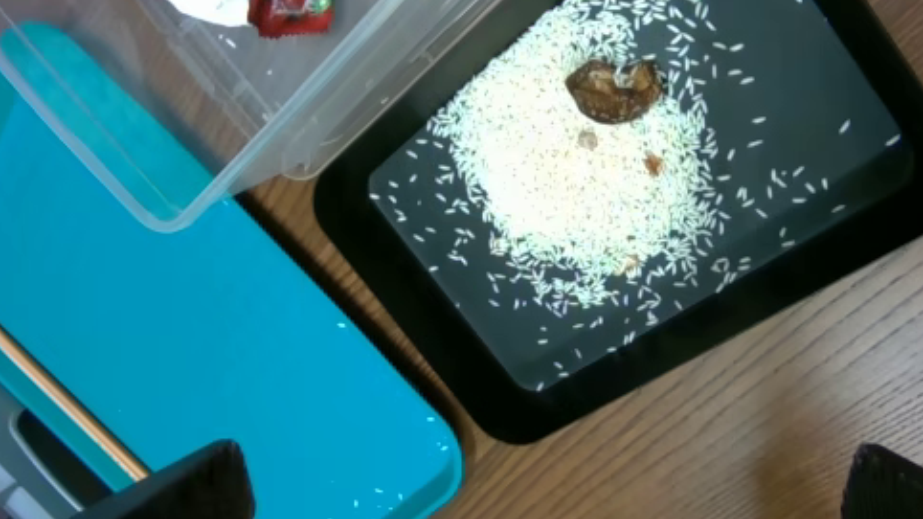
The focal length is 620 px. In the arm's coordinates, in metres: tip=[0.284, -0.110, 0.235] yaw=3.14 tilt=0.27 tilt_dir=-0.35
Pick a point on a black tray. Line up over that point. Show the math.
Black tray: at (900, 192)
Spot straight below the gripper: (666, 165)
Offset right in the image ≈ 0.108 m
Offset up in the image ≈ -0.006 m
Image right, in the arm's axes = (cos(yaw), sin(yaw)) = (cos(3.14), sin(3.14)) = (-1.000, 0.002)
Image up, in the arm's axes = (-sin(yaw), cos(yaw)) = (-0.002, -1.000)
Move = offset right · image right + offset up · image up = 0.108 · (-1.000, 0.002) + (-0.006) · (-0.002, -1.000) = (-0.108, 0.006) m
New position = tip + move = (0.284, -0.110) + (-0.108, 0.006) = (0.176, -0.104) m
Distance to move = √((-0.108)² + 0.006²) = 0.108 m
Lined up before the move (within 0.02 m)? 0.108 ≥ 0.02, so no
